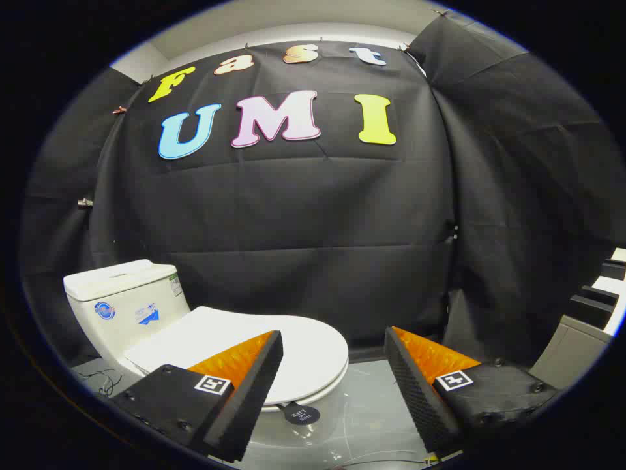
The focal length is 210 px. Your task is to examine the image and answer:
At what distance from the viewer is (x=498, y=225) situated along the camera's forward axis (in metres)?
0.558

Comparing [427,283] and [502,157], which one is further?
[427,283]

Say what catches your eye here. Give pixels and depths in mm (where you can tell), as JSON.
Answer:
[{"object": "round black tag", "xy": [300, 414]}, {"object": "toilet lid", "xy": [302, 349]}, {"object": "grey floor", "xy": [367, 405]}, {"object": "white toilet", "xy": [126, 313]}, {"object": "black cloth wall", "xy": [302, 216], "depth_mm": 767}]

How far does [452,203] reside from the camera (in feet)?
2.571

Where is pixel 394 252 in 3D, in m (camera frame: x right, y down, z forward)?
(0.315, 0.078, 0.780)

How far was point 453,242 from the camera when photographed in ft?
2.590

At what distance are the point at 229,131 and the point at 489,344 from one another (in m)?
1.444

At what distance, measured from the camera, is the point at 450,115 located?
0.705 m

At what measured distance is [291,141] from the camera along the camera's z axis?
76.5cm

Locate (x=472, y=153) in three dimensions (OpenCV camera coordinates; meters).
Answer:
(0.645, -0.404, 0.641)

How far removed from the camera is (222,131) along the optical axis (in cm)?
75.6

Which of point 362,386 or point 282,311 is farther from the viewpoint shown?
point 282,311

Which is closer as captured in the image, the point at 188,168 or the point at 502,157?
the point at 502,157

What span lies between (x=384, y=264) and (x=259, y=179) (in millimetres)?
599

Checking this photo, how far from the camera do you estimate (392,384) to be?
1.580ft

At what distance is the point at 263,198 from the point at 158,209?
481mm

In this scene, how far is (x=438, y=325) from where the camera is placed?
0.800 meters

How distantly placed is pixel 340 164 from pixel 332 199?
0.539 ft
